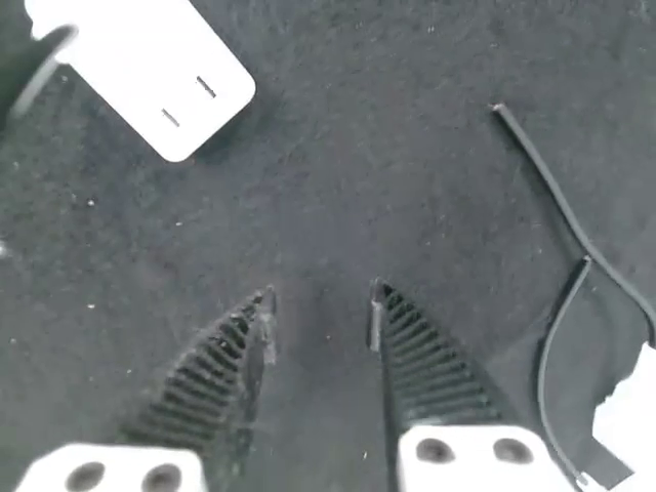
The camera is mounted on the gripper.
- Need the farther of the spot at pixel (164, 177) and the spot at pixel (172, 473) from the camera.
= spot at pixel (164, 177)
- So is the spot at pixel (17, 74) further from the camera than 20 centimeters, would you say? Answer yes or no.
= no
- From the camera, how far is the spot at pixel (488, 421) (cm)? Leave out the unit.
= 8.4
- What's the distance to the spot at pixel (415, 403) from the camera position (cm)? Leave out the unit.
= 8.7
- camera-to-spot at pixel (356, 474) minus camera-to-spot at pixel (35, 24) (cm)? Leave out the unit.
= 8.2
